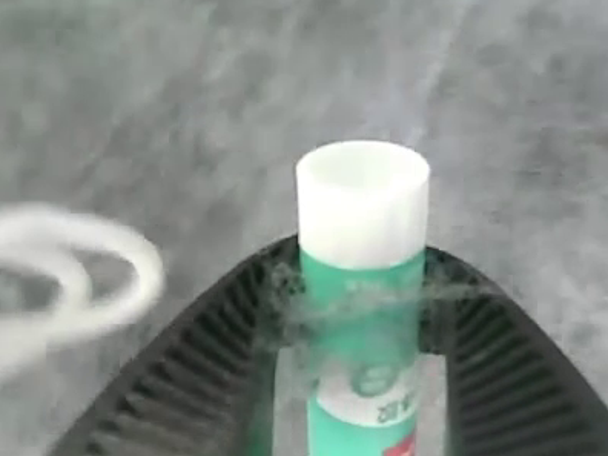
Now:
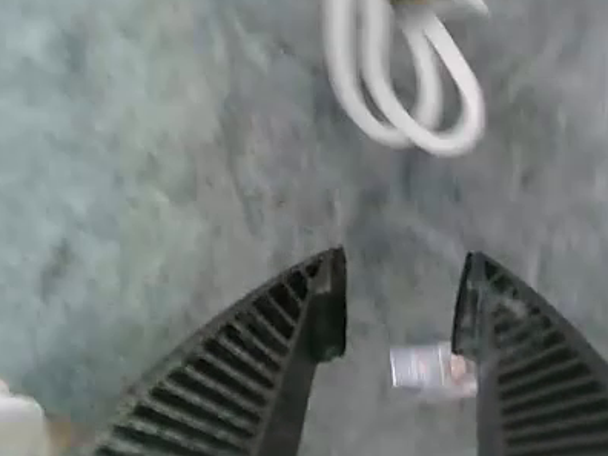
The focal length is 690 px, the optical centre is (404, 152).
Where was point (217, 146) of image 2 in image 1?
out of view
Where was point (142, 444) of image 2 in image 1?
on the gripper
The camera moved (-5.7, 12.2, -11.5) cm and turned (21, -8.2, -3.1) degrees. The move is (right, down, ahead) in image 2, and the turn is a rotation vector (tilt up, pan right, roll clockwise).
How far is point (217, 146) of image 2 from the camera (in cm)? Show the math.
Same point in image 1: out of view, so can't triangulate
Estimated depth ≈ 29.3 cm
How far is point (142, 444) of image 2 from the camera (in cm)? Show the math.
Same point in image 1: it moves with the camera, so can't triangulate
Estimated depth ≈ 8.2 cm
